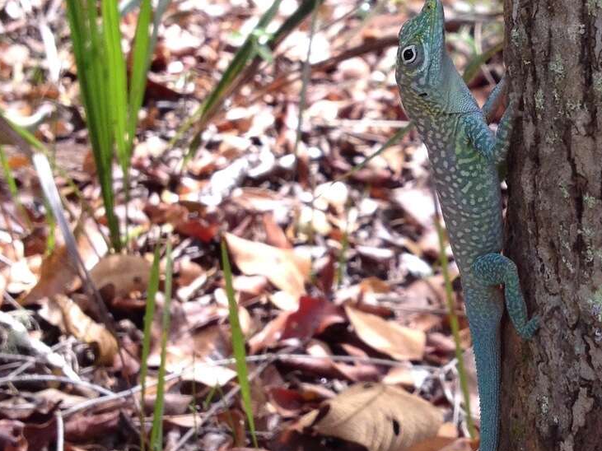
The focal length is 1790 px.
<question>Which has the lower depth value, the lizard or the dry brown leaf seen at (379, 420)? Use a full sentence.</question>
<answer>Between the dry brown leaf seen at (379, 420) and the lizard, the nearer to the camera turns out to be the lizard.</answer>
